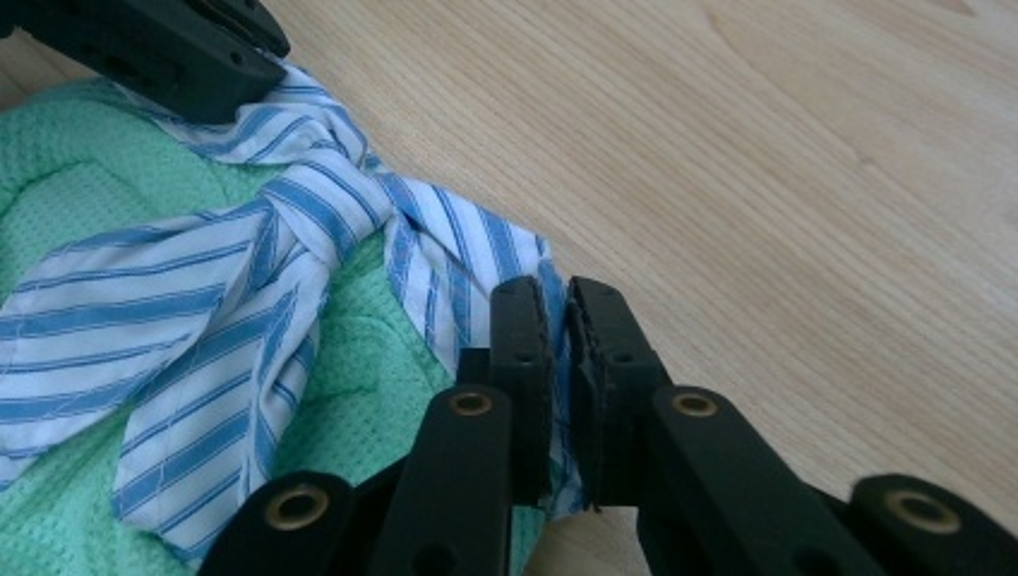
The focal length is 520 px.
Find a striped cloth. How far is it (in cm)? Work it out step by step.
Position in the image: (159, 318)
Edge pixels: (143, 529), (392, 172)
Size in pixels = √((392 − 143)² + (529 − 172)²) = 435 px
Physical size ≈ 8.1 cm
Depth = focal length × physical size / size in pixels = 520 × 8.1 / 435 = 9.7 cm
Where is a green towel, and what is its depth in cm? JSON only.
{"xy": [99, 174], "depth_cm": 12.4}
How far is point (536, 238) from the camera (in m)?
0.094
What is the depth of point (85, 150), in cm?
12.5
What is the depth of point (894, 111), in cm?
13.4
